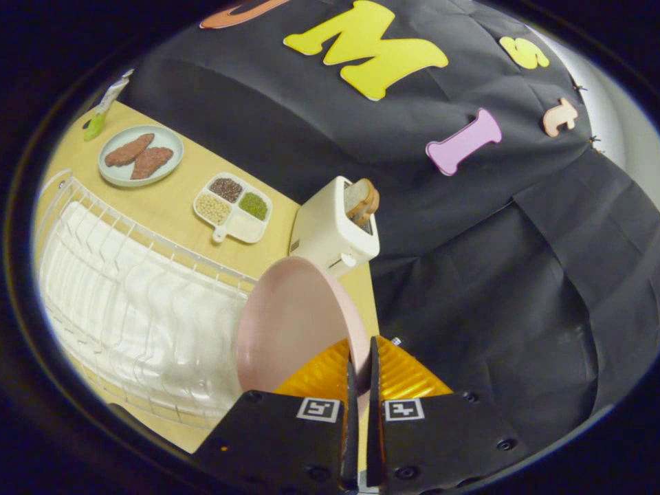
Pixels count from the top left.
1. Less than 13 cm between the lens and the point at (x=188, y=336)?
No
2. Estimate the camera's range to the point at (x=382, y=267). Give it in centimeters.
Somewhere near 104.9 cm.
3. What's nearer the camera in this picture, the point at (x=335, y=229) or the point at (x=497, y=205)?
The point at (x=335, y=229) is nearer the lens.
